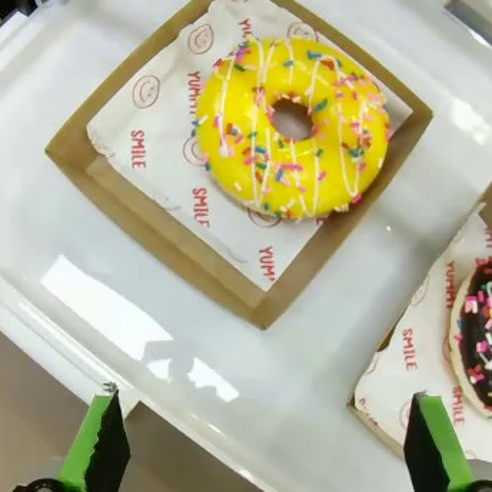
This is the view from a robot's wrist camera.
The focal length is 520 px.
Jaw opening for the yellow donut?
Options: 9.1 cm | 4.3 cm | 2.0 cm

9.1 cm

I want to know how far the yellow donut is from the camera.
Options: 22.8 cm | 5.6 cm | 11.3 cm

22.8 cm

